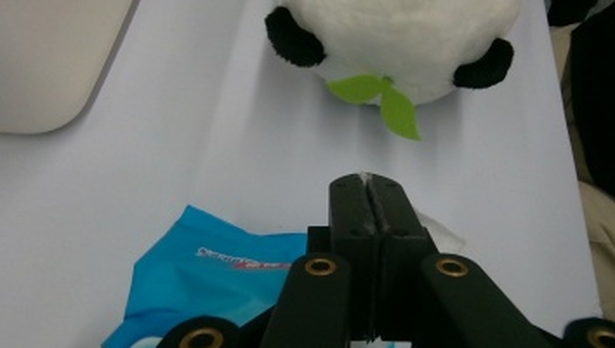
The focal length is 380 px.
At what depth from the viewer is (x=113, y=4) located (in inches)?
10.94

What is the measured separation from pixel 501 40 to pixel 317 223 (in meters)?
0.14

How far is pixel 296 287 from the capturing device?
0.220ft

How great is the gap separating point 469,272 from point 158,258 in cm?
13.2

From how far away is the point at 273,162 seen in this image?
9.62 inches

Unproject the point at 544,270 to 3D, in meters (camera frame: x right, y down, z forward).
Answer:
(0.136, 0.055, 0.207)

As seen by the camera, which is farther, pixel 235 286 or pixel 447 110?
pixel 447 110

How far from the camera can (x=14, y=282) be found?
0.22 metres

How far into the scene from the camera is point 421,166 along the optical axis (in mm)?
237

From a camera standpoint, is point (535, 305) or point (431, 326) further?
point (535, 305)

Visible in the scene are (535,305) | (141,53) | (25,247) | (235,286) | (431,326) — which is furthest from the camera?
(141,53)

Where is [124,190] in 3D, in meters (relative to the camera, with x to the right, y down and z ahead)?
(-0.115, 0.010, 0.243)

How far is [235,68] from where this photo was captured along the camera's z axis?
27.6 centimetres

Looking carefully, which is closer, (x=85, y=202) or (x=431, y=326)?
(x=431, y=326)

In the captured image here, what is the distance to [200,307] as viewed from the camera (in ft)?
0.49

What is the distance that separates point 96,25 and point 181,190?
129 mm

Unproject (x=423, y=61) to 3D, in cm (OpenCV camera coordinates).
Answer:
(5.9, -5.7, 19.1)

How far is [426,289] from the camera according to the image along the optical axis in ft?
0.23

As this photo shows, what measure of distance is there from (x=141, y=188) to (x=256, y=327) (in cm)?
20.2

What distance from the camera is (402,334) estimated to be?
8.1cm

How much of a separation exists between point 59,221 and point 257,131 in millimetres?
132

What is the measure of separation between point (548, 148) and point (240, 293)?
21.3 centimetres

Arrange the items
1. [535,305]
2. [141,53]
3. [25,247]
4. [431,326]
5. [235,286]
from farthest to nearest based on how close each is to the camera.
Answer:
[141,53] → [25,247] → [535,305] → [235,286] → [431,326]
